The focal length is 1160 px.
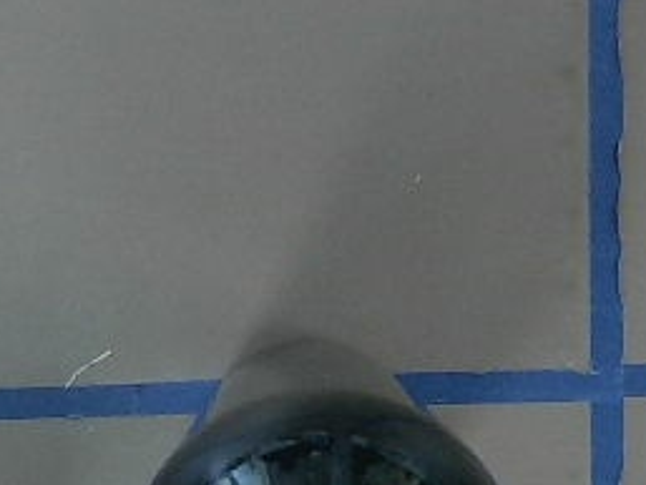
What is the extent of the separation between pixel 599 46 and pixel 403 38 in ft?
0.188

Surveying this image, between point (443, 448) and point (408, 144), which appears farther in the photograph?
point (408, 144)

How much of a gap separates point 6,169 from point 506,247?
154mm

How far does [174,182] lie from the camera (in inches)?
13.93

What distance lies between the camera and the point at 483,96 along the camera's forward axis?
0.353 metres

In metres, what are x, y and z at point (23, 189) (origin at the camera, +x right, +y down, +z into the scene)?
(-0.092, -0.016, 0.354)

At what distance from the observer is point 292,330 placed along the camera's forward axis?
354mm

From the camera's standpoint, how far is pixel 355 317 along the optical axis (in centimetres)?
35.4

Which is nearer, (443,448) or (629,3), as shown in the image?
(443,448)

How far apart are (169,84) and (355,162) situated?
6.1cm

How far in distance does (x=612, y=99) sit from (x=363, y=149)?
0.074 m

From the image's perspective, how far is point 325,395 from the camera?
0.694 feet

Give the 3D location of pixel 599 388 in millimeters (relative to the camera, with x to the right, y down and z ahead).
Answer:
(83, 44, 354)

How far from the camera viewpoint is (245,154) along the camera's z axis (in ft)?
1.161

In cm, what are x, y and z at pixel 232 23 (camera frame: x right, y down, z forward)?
(-2.7, -6.5, 35.3)

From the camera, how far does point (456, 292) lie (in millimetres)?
354

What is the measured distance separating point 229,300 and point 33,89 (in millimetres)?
87

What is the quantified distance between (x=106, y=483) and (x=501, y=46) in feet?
0.586

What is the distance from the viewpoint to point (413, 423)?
207mm

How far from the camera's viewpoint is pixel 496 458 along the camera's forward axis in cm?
35.4
